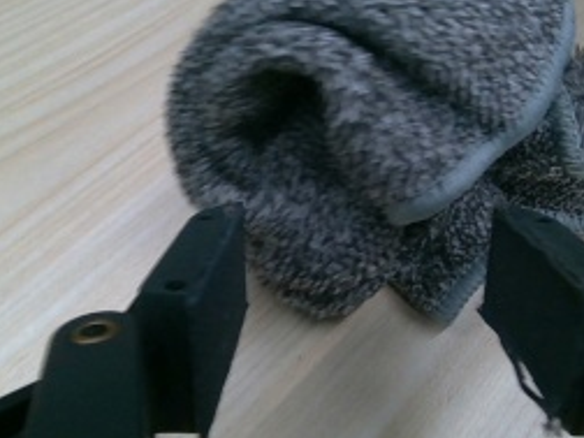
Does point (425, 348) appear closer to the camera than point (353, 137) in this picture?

No

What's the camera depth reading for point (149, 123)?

Approximately 18.0 centimeters

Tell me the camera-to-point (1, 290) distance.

Approximately 14.7 centimeters

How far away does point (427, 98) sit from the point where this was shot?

Approximately 10.3 centimeters

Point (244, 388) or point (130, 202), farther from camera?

Point (130, 202)

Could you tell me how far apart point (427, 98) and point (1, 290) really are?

Approximately 12.7 centimeters

